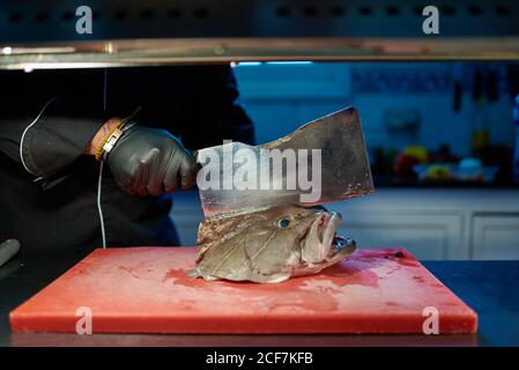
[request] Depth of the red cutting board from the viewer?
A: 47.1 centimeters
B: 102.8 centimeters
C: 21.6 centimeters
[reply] B
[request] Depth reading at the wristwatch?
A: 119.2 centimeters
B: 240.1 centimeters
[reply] A
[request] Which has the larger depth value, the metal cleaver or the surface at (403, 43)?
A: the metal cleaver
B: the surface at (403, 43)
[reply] A
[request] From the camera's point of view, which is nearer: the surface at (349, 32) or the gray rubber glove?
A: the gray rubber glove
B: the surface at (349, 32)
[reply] B
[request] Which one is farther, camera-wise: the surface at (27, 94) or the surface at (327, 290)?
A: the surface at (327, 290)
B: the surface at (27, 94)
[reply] B
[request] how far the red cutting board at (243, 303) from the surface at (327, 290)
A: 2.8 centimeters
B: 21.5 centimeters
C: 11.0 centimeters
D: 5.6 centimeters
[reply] C
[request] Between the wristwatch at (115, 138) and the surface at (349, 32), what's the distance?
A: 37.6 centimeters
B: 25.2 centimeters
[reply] A
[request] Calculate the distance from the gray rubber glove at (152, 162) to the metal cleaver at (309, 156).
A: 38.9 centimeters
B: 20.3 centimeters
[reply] B
